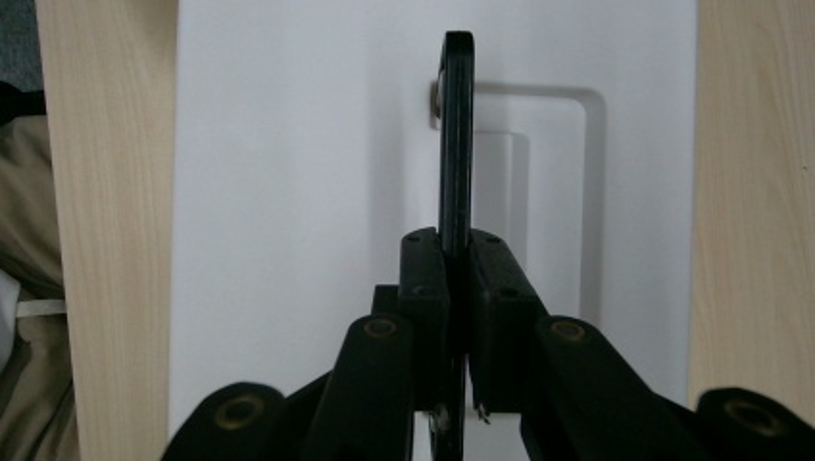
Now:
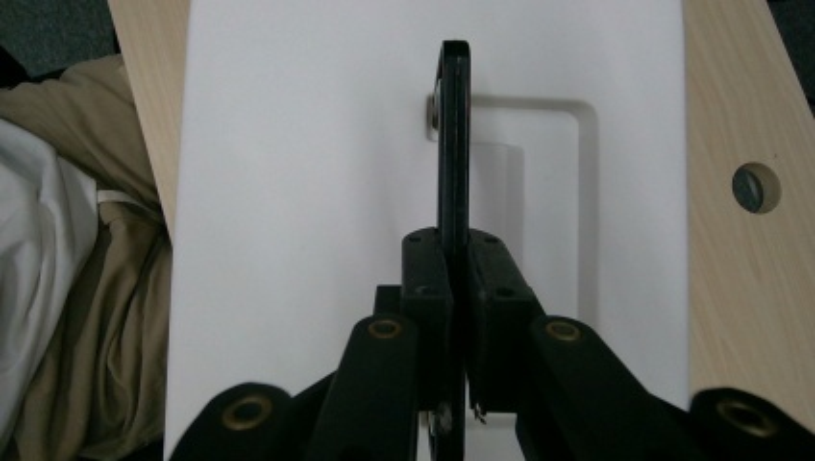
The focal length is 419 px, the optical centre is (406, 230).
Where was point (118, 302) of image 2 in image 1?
[26, 437]
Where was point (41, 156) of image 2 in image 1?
out of view
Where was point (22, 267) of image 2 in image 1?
out of view
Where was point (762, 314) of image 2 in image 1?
out of view
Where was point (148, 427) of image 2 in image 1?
out of view
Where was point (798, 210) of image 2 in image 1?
out of view
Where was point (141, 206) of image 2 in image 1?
hidden
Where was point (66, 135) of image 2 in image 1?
out of view
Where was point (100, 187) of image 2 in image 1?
[28, 292]
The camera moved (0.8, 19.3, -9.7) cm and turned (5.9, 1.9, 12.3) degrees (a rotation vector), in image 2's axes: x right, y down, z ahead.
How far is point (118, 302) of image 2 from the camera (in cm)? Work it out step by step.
Same point in image 1: (26, 437)
Lens distortion: small
With the camera's turn undone = (26, 437) rotated by (-5.9, -1.9, -12.3) degrees = (35, 589)
Disparity in y = 589 - 302 = 287 px
Pixels from centre = 589 - 230 = 359 px
Depth = (focal length * move down - pixels from centre * move ahead) / disparity = (419 * 19.3 - 359 * (-9.7)) / 287 = (8086.7 - (-3482.3)) / 287 = 11569 / 287 = 40.3 cm
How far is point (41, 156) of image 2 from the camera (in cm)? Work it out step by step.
Same point in image 1: out of view, so can't triangulate
Depth by eye: about 39.0 cm
